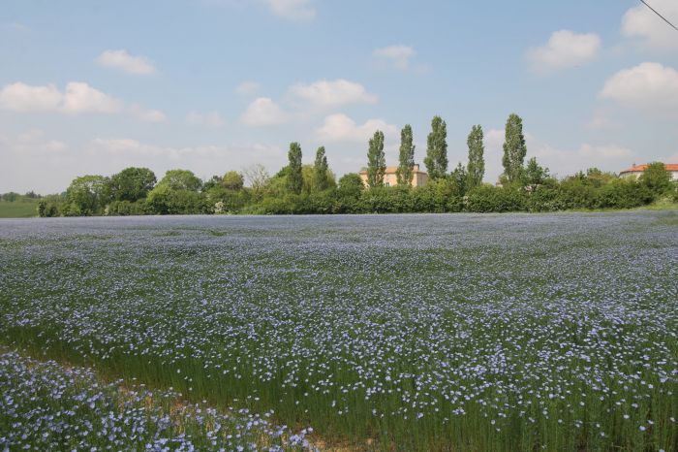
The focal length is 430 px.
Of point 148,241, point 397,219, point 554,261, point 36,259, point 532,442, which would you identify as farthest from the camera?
point 397,219

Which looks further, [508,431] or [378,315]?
[378,315]

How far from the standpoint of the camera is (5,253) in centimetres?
2419

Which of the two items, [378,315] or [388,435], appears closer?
[388,435]

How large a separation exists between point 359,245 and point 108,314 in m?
16.4

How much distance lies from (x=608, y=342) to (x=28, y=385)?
30.1 ft

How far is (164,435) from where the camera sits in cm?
483

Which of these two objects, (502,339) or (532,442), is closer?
(532,442)

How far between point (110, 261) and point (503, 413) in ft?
65.1

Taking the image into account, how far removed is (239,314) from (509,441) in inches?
265

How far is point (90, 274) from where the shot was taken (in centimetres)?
1675

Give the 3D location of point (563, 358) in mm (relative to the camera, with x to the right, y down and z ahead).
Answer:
(3457, 2038, 6672)

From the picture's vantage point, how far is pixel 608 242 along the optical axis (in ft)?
77.4

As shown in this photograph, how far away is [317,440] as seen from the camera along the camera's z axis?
5719 millimetres

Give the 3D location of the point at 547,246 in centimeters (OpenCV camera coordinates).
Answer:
(1113, 111, 2308)

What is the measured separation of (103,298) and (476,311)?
10221 millimetres

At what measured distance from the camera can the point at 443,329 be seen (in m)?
8.66

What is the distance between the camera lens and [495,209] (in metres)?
79.1

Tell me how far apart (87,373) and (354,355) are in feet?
14.2

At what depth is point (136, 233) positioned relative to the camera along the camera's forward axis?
1577 inches

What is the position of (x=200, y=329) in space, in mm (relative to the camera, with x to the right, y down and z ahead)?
(-2966, 2201, 9234)

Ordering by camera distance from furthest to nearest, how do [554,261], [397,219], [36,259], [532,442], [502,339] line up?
[397,219] > [36,259] > [554,261] > [502,339] > [532,442]

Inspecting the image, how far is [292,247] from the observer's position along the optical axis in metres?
25.4
